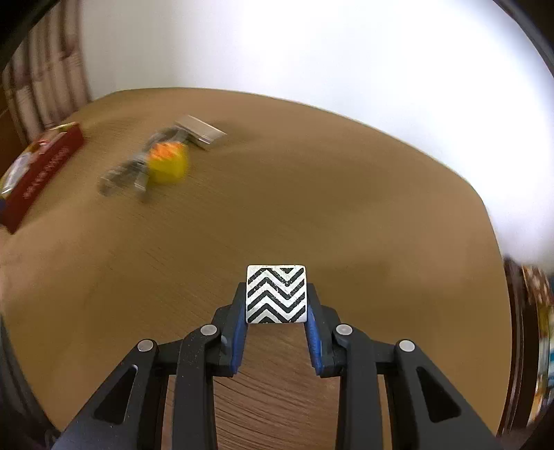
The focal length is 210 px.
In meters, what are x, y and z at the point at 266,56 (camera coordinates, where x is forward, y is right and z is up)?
(0.307, -0.020, 0.345)

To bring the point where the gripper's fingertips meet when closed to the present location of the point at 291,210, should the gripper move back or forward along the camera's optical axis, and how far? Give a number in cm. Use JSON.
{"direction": "forward", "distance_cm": 9.1}

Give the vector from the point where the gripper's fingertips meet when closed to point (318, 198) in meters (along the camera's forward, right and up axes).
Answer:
(0.103, 0.045, 0.077)

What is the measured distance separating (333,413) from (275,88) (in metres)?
0.500

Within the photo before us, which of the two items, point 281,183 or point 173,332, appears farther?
point 281,183

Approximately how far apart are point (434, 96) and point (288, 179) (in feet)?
0.989

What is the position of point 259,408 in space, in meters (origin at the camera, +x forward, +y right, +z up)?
(0.128, -0.014, -0.137)

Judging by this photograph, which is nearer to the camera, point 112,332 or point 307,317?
point 307,317

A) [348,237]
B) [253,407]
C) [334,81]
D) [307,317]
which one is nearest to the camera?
[307,317]

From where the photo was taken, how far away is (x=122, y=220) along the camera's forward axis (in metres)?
0.197

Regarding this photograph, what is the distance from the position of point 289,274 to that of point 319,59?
1.240ft

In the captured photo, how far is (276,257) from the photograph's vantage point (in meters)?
0.192

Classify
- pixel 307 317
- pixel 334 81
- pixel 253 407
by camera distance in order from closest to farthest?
pixel 307 317, pixel 253 407, pixel 334 81

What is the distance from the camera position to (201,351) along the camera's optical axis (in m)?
0.063

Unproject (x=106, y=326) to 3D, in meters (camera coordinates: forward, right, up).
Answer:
(0.138, -0.158, -0.085)

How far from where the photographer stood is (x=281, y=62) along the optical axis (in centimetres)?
30.8

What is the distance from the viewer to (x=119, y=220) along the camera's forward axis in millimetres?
197

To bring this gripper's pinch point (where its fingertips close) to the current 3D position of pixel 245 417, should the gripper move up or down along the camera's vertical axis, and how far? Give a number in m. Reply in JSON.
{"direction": "down", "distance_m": 0.107}

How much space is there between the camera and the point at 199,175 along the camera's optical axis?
0.778 feet

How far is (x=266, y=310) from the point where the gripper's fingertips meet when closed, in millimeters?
34

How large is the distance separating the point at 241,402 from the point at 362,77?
45.9 cm

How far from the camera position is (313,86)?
0.322 meters

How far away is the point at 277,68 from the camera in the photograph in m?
0.321

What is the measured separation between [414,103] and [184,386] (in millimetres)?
429

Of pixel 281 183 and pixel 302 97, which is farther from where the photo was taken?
pixel 302 97

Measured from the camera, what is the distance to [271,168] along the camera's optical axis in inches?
9.94

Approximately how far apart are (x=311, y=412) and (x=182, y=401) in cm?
14.1
